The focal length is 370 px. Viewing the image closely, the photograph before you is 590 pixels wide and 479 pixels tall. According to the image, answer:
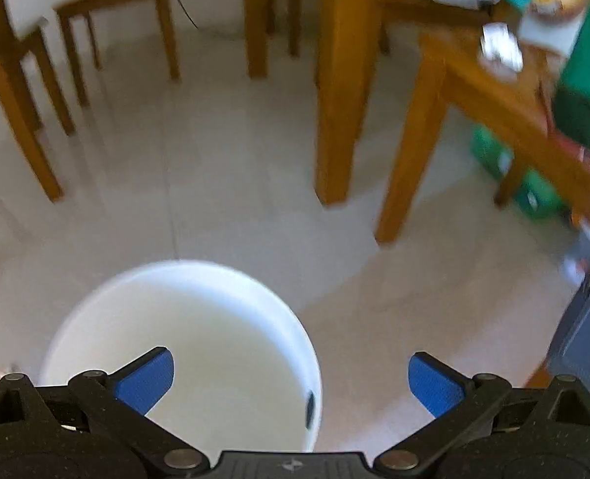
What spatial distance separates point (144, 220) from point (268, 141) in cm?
37.7

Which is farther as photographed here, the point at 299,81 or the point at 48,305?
the point at 299,81

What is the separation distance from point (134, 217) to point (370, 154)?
1.916ft

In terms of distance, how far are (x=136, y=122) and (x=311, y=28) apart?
1.035 meters

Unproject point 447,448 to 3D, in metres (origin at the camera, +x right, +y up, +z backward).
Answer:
(0.029, -0.039, -0.056)

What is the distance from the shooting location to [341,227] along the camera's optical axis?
715 millimetres

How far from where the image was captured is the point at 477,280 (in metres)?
0.662

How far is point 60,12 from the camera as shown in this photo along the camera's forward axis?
751 mm

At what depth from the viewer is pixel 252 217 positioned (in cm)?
70.5

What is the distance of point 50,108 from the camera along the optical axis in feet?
3.281

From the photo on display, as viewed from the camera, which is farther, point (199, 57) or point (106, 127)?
point (199, 57)

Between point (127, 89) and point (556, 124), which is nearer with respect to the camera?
point (556, 124)

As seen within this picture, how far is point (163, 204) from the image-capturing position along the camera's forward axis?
2.337 ft

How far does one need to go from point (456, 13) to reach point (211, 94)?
2.450 feet

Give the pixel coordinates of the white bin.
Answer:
[182,349]

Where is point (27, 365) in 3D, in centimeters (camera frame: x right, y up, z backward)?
(-44.4, -19.1, -45.0)

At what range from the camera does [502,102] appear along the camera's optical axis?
33.6cm

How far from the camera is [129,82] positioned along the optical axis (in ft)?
3.680
